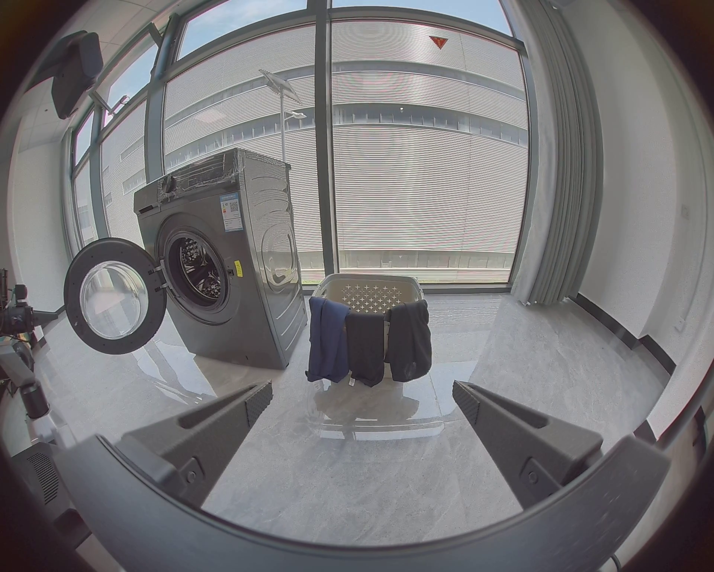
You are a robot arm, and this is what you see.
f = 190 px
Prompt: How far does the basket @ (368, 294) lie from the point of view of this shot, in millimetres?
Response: 848 mm

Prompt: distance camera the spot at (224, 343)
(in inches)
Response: 28.4 in

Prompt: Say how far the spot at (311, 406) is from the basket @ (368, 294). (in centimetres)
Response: 50.8 cm

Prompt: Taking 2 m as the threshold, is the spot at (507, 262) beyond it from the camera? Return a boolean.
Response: False

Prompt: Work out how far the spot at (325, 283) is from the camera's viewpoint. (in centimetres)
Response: 78.9 cm

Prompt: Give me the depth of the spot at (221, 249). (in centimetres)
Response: 54.0 cm

